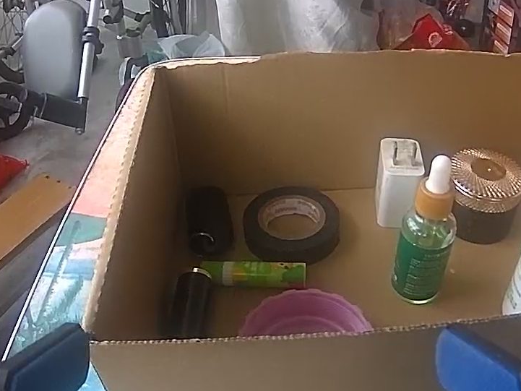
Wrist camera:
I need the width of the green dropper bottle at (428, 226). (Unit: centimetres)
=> ~3.2 cm
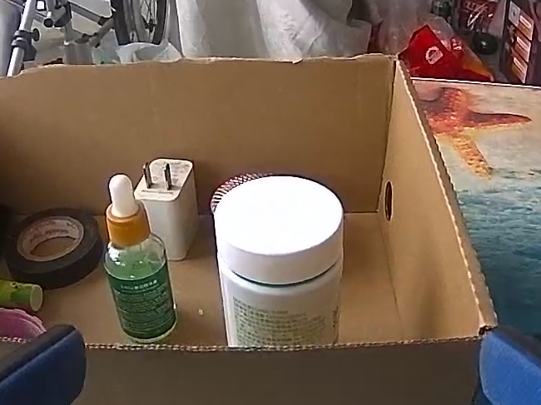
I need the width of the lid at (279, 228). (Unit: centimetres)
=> ~4.9 cm
